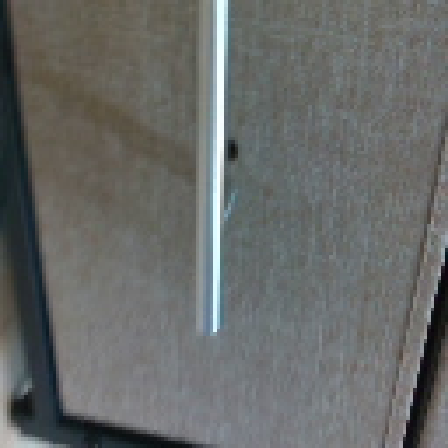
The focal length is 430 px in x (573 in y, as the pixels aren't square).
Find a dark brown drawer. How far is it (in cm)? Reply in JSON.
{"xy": [334, 229], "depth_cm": 18.3}
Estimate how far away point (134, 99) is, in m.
0.18
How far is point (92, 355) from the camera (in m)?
0.23
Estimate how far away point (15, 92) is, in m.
0.20
